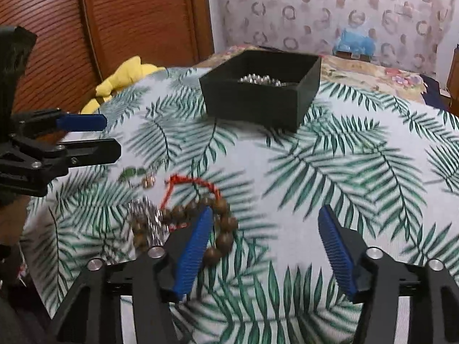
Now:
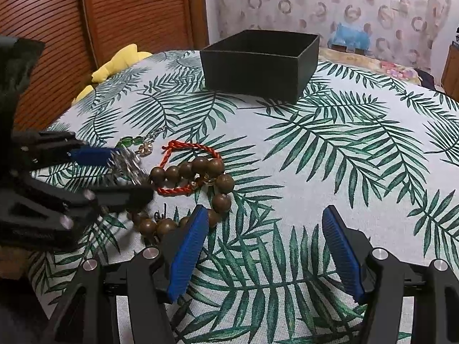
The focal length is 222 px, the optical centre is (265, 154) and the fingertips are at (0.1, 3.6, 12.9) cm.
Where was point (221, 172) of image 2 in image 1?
[223, 213]
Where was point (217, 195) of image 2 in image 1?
[219, 235]
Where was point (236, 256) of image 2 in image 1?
[234, 293]
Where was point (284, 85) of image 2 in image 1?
[284, 114]
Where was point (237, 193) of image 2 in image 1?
[236, 231]
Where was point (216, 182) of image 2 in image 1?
[218, 222]
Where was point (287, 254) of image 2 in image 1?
[281, 292]
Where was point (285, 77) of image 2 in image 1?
[285, 106]
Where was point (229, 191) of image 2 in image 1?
[230, 231]
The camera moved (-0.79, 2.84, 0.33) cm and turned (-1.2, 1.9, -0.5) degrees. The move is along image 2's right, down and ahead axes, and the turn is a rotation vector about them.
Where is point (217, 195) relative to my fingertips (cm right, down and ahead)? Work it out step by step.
In image 1: (219, 235)
Lens distortion: too large to triangulate
Estimated depth ≈ 14.8 cm
Right of the camera = (x - centre x) · depth / focal length = (217 - 265) · 14.8 / 222 = -3.2 cm
Down from the camera = (y - centre y) · depth / focal length = (195 - 154) · 14.8 / 222 = 2.7 cm
Offset = (right, down, depth) - fingertips = (-3.2, 2.7, 14.8) - (0.1, 3.6, 12.9) = (-3.3, -0.9, 1.9) cm
Would the fingertips close on that exact spot? no
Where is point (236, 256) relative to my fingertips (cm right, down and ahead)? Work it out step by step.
In image 1: (234, 293)
Lens distortion: too large to triangulate
Estimated depth ≈ 12.7 cm
Right of the camera ≈ -1.8 cm
Down from the camera ≈ 6.3 cm
Offset = (right, down, depth) - fingertips = (-1.8, 6.3, 12.7) - (0.1, 3.6, 12.9) = (-1.9, 2.7, -0.2) cm
Would the fingertips close on that exact spot? no
